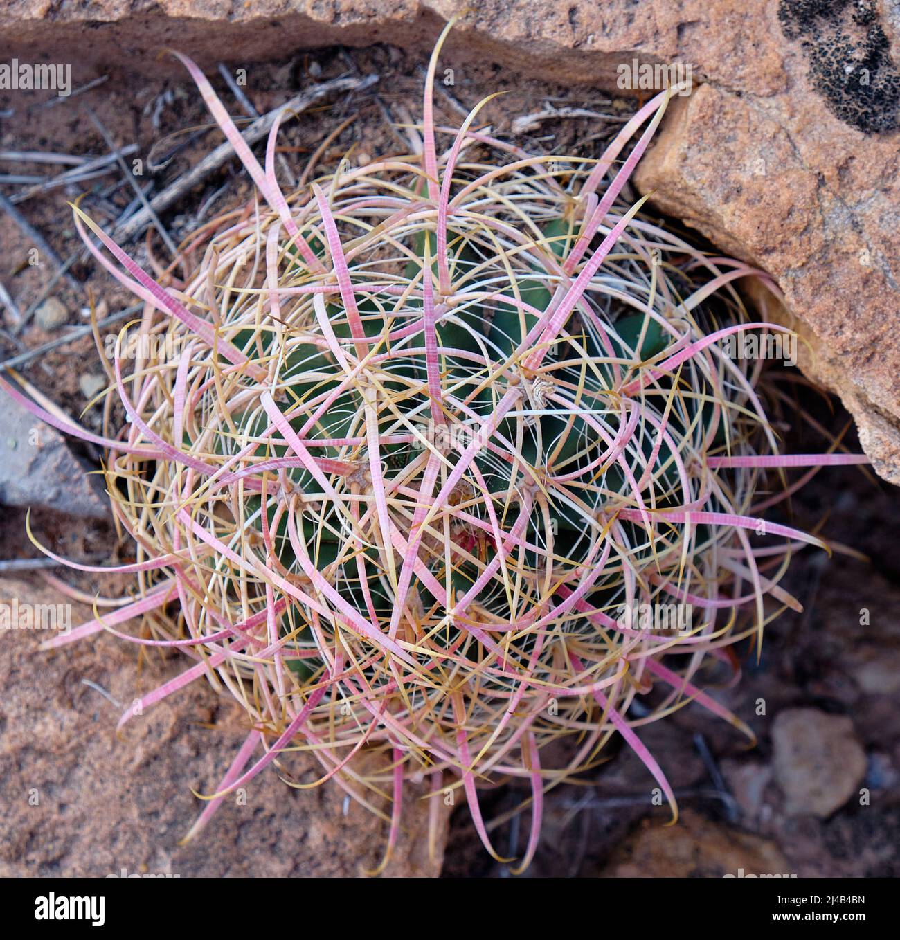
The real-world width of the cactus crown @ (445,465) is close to 24.0 centimeters.
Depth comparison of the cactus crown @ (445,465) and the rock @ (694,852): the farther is the rock.
